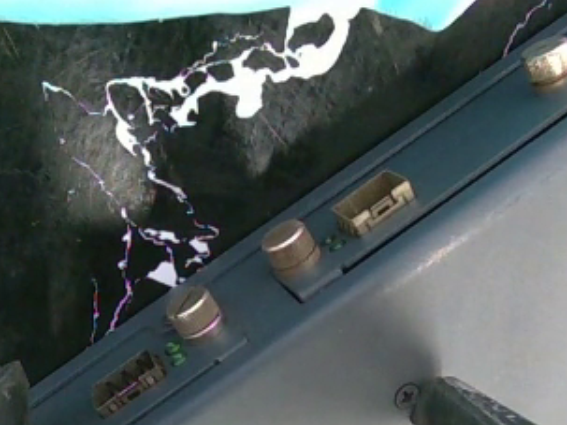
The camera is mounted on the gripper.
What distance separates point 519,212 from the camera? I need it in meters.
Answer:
0.146
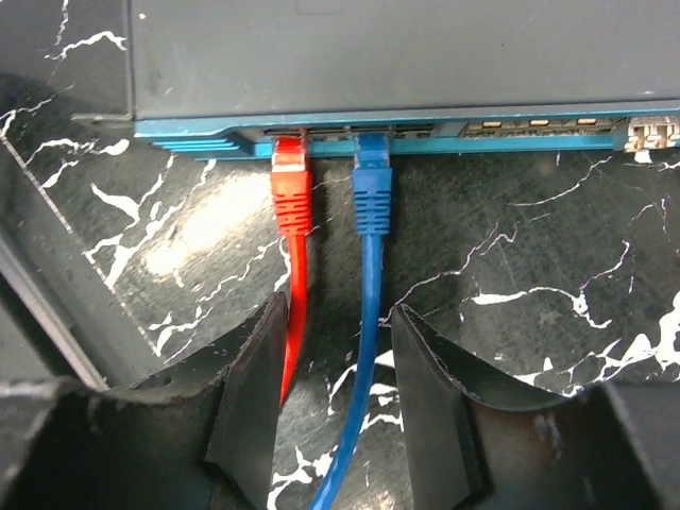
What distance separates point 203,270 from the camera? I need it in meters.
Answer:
0.166
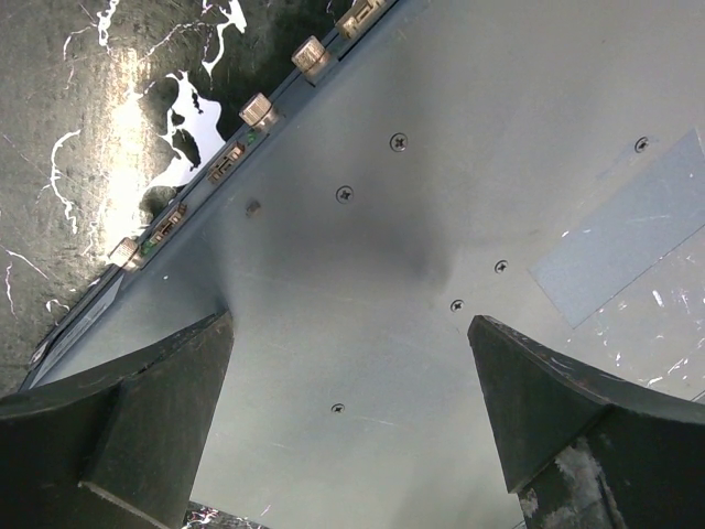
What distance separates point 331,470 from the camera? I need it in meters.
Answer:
0.205
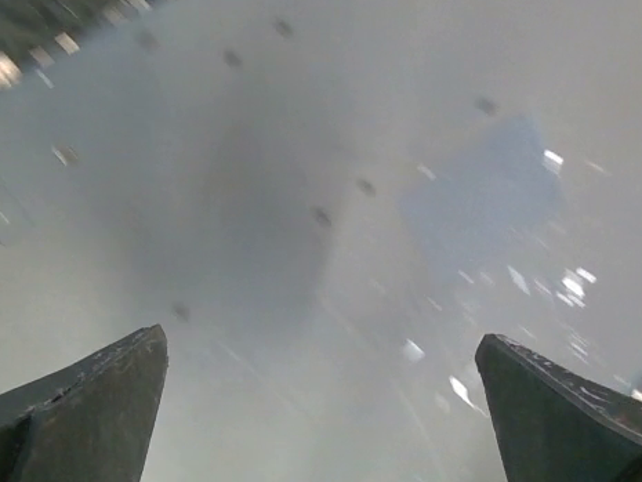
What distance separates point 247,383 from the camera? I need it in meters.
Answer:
0.221
